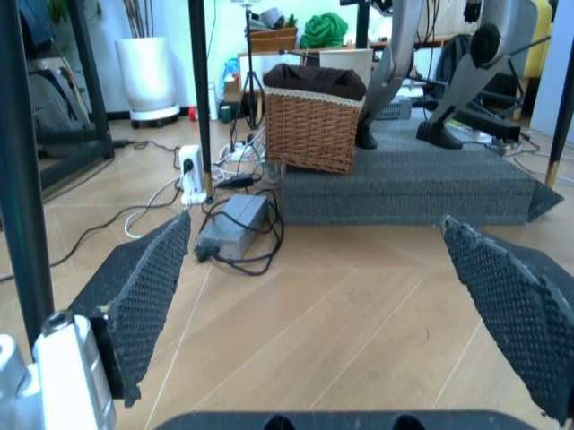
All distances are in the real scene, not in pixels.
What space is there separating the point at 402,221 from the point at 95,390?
96.1cm

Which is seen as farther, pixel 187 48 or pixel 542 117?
pixel 187 48

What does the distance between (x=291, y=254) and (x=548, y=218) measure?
32.38 inches

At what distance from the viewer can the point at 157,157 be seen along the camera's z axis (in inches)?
65.99

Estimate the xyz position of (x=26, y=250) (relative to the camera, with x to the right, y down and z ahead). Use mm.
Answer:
(-329, 33, 364)

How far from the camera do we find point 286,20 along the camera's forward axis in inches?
93.01

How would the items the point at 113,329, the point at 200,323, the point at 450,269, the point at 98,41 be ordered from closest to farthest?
the point at 113,329 < the point at 200,323 < the point at 450,269 < the point at 98,41

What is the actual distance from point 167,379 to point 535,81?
7.749 ft

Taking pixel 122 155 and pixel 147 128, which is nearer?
pixel 122 155

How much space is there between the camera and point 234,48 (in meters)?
2.477

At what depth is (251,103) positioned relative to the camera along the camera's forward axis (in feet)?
6.958

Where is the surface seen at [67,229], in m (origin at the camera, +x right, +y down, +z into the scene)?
(-0.785, 0.039, 1.034)

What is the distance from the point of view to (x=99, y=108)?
163.0 cm

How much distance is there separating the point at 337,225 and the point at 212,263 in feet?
1.346

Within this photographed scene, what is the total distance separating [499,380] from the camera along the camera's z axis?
509 millimetres

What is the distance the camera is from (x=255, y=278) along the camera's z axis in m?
0.765

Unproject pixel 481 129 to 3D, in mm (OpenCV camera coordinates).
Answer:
(903, -298, 1328)

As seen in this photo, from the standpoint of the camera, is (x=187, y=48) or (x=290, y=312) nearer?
(x=290, y=312)

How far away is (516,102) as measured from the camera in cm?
176.4

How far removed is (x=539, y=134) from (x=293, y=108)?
155.5 centimetres

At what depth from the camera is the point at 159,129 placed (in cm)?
226.4

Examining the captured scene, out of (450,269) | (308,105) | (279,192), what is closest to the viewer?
(450,269)

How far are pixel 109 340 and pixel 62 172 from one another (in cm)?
164.8
